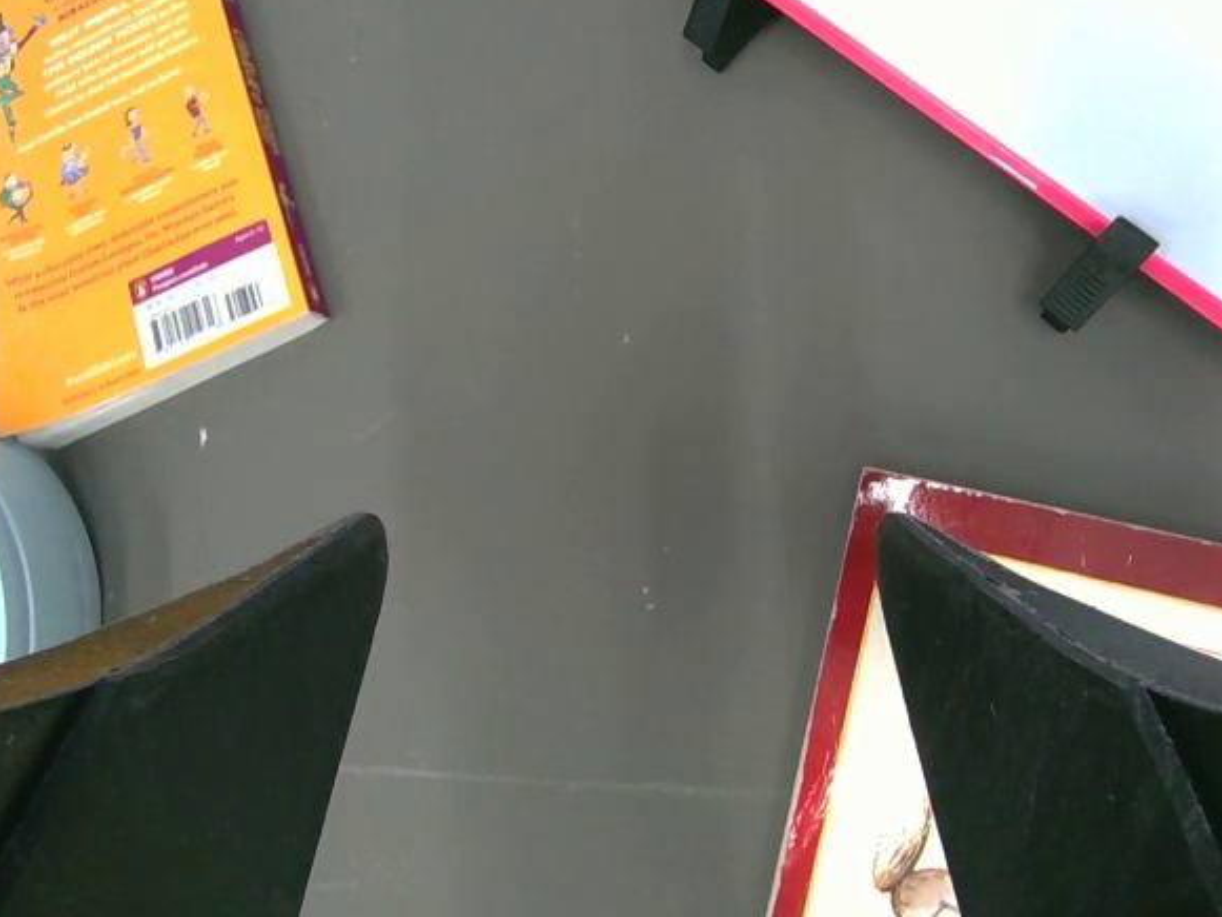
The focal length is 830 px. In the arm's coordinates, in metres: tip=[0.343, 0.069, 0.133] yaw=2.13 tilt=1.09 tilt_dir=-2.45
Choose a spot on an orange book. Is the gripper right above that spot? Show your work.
Orange book: pixel (148, 263)
Where the gripper would land: (719, 554)
Error right in the picture: about -0.210 m
Error up in the picture: about 0.107 m
Picture right, in the arm's axes = (cos(yaw), sin(yaw)) = (cos(2.13), sin(2.13)) = (-0.531, 0.848)
Picture up, in the arm's axes = (-sin(yaw), cos(yaw)) = (-0.848, -0.531)
Move = error right * picture right + error up * picture up = -0.210 * (-0.531, 0.848) + 0.107 * (-0.848, -0.531) = (0.021, -0.235) m
Goal = tip + move = (0.343, 0.069) + (0.021, -0.235) = (0.364, -0.166) m
Distance to move = sqrt(0.021^2 + (-0.235)^2) = 0.236 m
Lined up (within 0.02 m)? 0.236 >= 0.02, so no
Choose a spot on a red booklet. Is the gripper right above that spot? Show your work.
Red booklet: pixel (863, 852)
Where the gripper would land: (719, 554)
Error right in the picture: about 0.041 m
Error up in the picture: about -0.082 m
Picture right, in the arm's axes = (cos(yaw), sin(yaw)) = (cos(2.13), sin(2.13)) = (-0.531, 0.848)
Picture up, in the arm's axes = (-sin(yaw), cos(yaw)) = (-0.848, -0.531)
Move = error right * picture right + error up * picture up = 0.041 * (-0.531, 0.848) + (-0.082) * (-0.848, -0.531) = (0.048, 0.078) m
Goal = tip + move = (0.343, 0.069) + (0.048, 0.078) = (0.391, 0.147) m
Distance to move = sqrt(0.048^2 + 0.078^2) = 0.092 m
Lined up (within 0.02 m)? 0.092 >= 0.02, so no
